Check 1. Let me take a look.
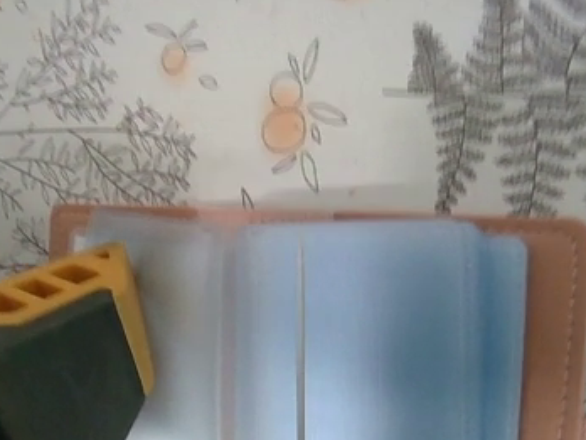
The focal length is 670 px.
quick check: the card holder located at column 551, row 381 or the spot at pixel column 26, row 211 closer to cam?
the card holder located at column 551, row 381
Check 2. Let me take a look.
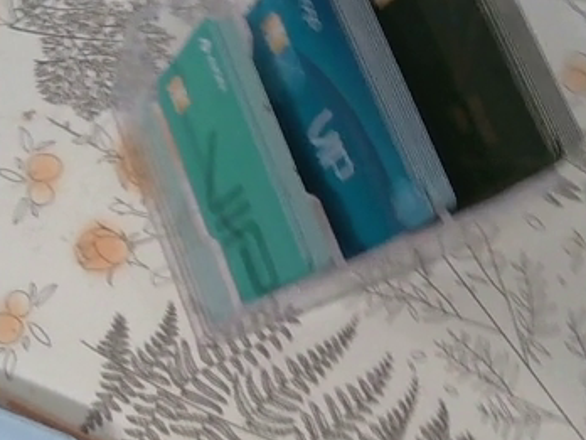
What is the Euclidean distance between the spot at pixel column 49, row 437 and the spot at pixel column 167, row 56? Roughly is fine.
15 cm
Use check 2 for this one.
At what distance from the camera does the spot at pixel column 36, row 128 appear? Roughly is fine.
26 cm
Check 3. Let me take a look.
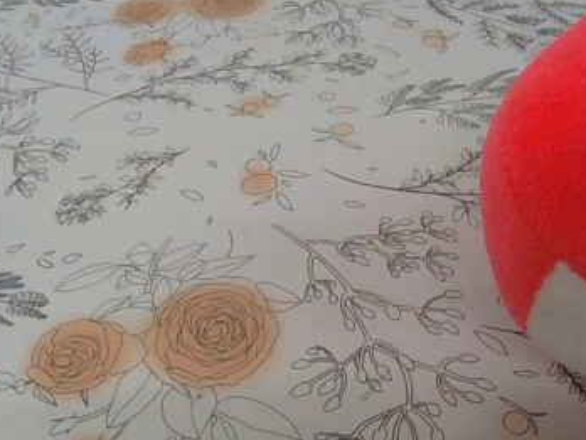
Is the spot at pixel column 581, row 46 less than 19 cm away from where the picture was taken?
yes
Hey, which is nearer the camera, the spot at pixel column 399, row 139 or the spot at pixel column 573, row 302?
the spot at pixel column 573, row 302
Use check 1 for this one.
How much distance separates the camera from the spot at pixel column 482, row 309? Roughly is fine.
14 cm
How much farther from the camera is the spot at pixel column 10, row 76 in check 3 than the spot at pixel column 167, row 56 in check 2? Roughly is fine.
4 cm
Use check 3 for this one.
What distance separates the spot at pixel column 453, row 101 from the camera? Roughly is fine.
27 cm
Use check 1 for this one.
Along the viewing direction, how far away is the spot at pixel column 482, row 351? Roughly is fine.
14 cm
